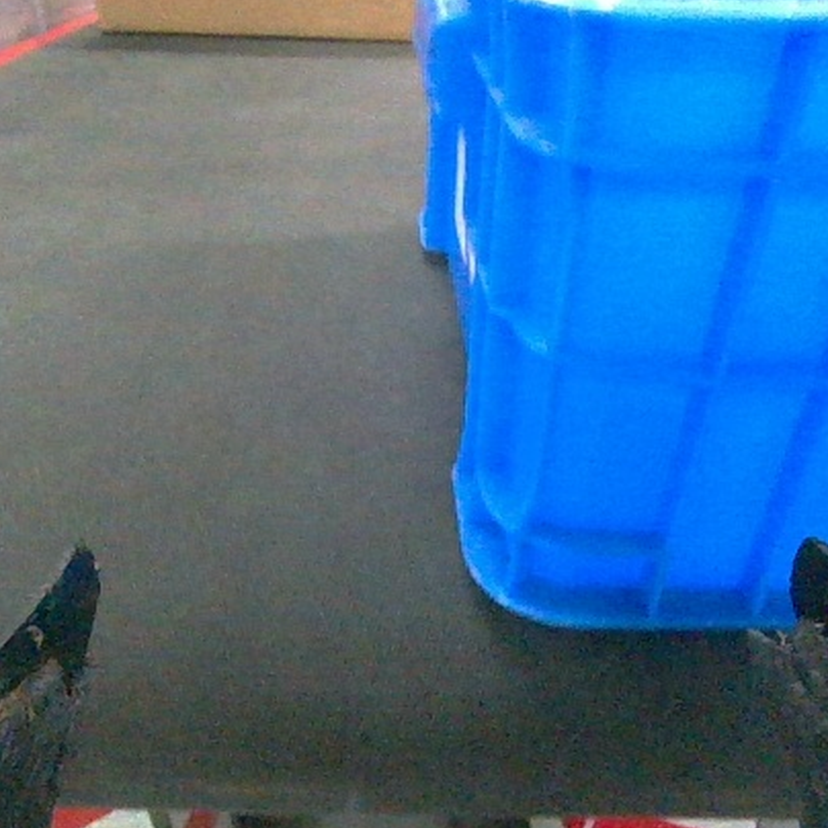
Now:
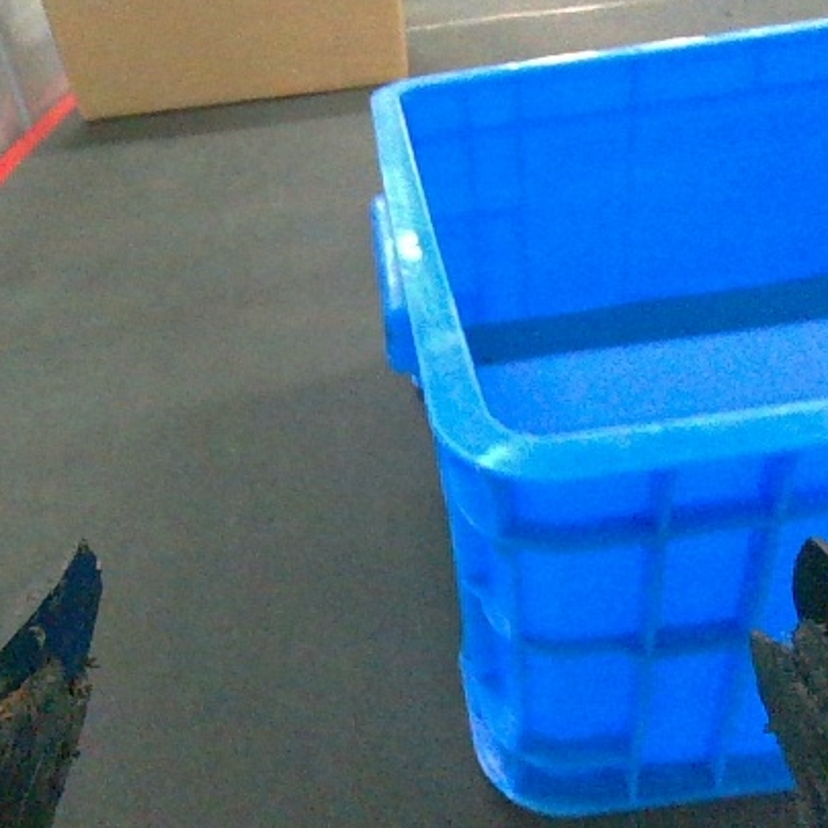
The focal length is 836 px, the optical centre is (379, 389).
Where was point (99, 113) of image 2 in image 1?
[119, 25]
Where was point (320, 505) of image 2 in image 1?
[308, 332]
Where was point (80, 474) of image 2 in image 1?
[42, 280]
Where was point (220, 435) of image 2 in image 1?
[204, 267]
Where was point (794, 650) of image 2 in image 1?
on the gripper
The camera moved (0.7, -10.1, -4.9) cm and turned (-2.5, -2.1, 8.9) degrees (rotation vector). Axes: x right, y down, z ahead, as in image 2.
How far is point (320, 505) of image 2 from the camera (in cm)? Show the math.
Match in image 1: (308, 332)
Lens distortion: small
Without the rotation = (308, 332) rotated by (2.5, 2.1, -8.9) degrees = (328, 305)
Shift in y = 305 − 505 = -200 px
Pixels from centre = 305 − 389 = -84 px
Depth = (focal length × move down − pixels from centre × move ahead) ÷ shift = (836 × (-10.1) − (-84) × (-4.9)) ÷ (-200) = (-8443.6 − 411.6) ÷ (-200) = -8855.2 ÷ (-200) = 44.3 cm
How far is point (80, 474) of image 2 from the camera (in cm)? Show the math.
Match in image 1: (42, 280)
Lens distortion: small
Without the rotation = (42, 280) rotated by (2.5, 2.1, -8.9) degrees = (60, 295)
Shift in y = 295 − 474 = -179 px
Pixels from centre = 295 − 389 = -94 px
Depth = (focal length × move down − pixels from centre × move ahead) ÷ shift = (836 × (-10.1) − (-94) × (-4.9)) ÷ (-179) = (-8443.6 − 460.6) ÷ (-179) = -8904.2 ÷ (-179) = 49.7 cm
